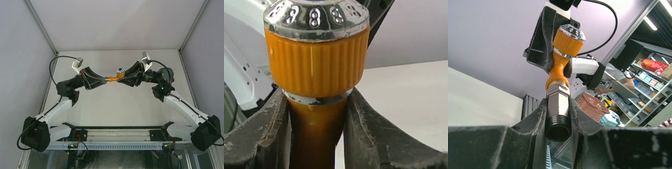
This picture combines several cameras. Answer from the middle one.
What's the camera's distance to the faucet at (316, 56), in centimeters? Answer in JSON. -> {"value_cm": 9.2}
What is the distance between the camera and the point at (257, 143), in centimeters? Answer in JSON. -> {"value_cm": 7.9}
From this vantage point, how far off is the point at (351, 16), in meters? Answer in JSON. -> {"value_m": 0.094}
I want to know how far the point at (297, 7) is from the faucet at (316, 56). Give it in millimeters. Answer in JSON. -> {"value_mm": 17}
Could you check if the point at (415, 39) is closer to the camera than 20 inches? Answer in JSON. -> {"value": false}
